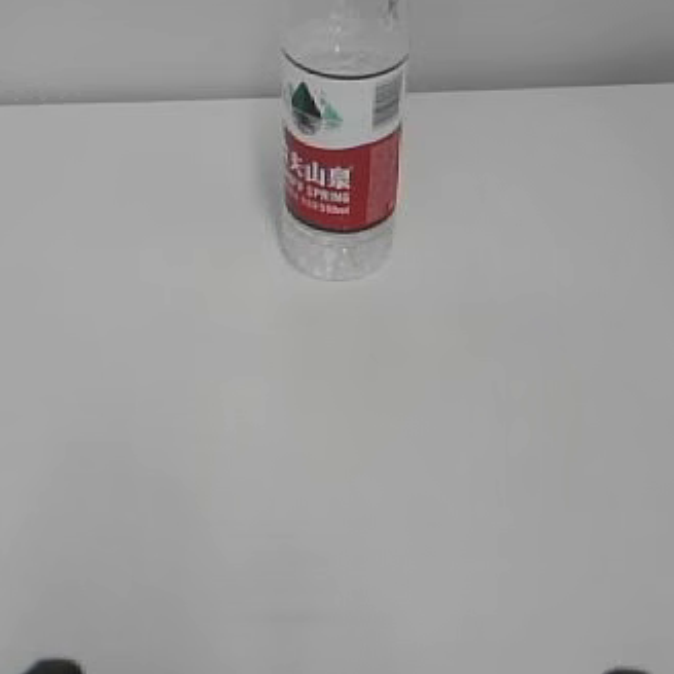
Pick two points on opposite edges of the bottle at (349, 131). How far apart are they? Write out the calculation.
Real size ≈ 5.7 cm
Edges: (284, 129), (399, 134)
Size in pixels = √((399 - 284)² + (134 - 129)²) = 115 px
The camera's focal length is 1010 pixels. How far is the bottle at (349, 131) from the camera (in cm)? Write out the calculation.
Distance from the camera = focal length · real size / size in pixels = 1010 · 5.7 / 115 = 50.1 cm
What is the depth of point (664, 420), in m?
0.487
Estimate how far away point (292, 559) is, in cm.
42.7
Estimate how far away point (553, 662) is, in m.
0.394
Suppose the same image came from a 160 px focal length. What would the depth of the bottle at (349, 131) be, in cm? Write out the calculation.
Distance from the camera = focal length · real size / size in pixels = 160 · 5.7 / 115 = 7.9 cm
